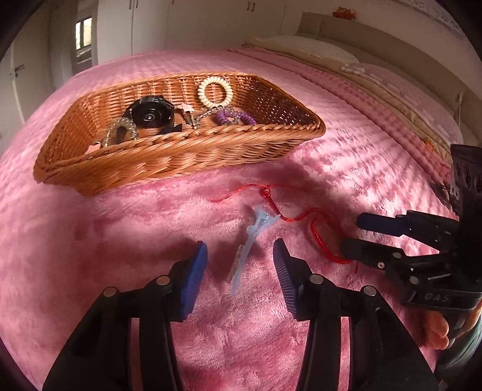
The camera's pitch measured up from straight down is 41°.
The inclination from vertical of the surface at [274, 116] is 19°.
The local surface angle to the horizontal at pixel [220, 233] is 0°.
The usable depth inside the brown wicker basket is 1.8 inches.
